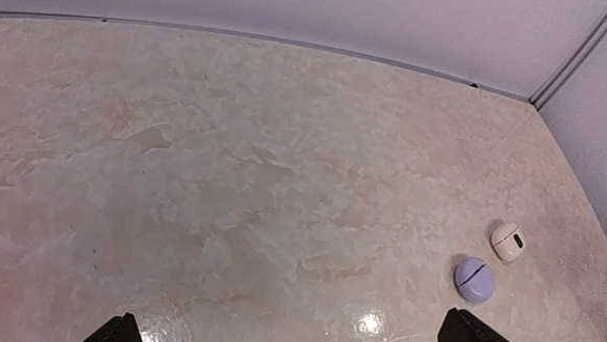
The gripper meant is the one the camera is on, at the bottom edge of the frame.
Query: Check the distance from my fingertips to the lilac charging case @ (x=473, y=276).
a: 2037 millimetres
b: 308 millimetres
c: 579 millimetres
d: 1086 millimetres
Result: b: 308 millimetres
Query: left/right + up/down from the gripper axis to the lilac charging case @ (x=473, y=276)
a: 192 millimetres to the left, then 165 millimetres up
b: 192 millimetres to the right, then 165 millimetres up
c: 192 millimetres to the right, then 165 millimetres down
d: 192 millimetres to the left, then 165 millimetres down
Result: c: 192 millimetres to the right, then 165 millimetres down
